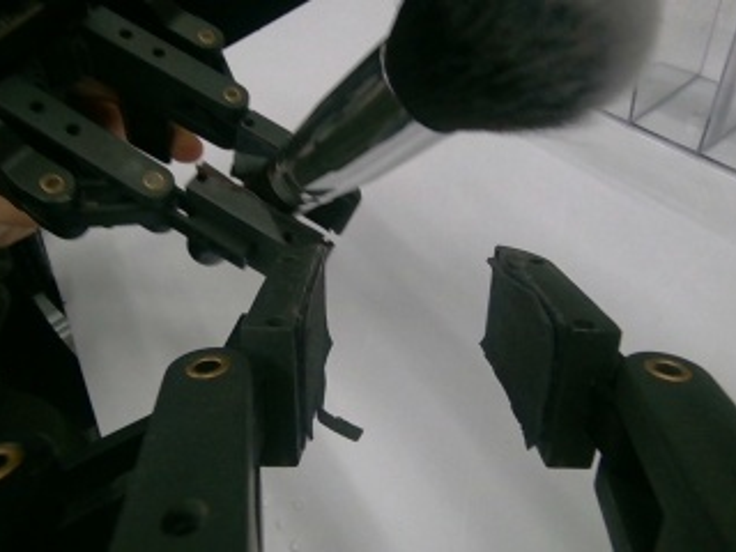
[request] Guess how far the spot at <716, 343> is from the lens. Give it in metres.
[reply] 0.196 m
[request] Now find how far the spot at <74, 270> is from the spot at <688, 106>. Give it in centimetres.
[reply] 36.4 cm
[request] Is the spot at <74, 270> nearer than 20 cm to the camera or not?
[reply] nope
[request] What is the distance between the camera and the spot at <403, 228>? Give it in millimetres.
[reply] 277 mm
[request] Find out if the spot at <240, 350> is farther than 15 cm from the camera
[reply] nope
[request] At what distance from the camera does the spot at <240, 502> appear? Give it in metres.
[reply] 0.051 m
